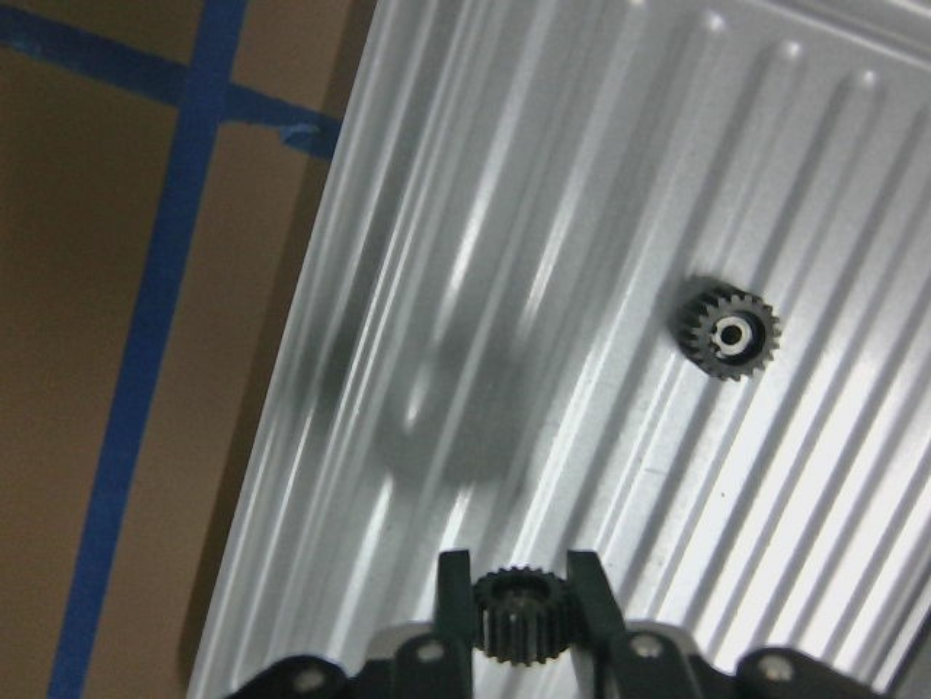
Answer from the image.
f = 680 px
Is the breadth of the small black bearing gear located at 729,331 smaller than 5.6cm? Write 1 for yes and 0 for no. 1
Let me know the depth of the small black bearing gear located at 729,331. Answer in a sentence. Relative to the camera, the small black bearing gear located at 729,331 sits at a depth of 16.3cm.
